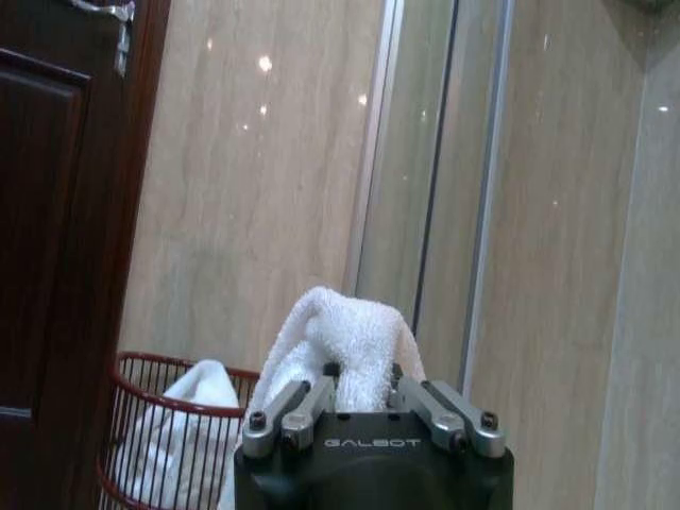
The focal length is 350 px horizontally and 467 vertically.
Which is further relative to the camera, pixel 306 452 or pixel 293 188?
pixel 293 188

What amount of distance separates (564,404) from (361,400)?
3.514 ft

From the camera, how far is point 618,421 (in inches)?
38.12

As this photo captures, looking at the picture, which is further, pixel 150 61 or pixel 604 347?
pixel 604 347

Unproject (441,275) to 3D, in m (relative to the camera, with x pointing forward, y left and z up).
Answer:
(0.483, -0.134, -0.018)

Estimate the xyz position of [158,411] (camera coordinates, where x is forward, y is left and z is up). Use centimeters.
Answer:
(60.1, 32.7, -20.2)

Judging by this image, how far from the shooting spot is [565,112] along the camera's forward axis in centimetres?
102.7

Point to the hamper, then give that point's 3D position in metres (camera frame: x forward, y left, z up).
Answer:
[149,447], at (0.594, 0.341, -0.247)

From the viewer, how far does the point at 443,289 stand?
1.566ft

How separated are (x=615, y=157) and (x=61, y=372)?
1612 millimetres

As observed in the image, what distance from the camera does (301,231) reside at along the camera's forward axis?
86.5 centimetres

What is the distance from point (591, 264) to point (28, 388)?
1.54m

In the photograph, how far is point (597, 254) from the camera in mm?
1038

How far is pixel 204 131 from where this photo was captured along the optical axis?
2.697 feet

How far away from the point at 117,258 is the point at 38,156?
1.041 ft

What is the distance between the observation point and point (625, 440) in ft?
3.10

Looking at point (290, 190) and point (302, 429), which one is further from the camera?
point (290, 190)

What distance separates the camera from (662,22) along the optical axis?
1.07 m
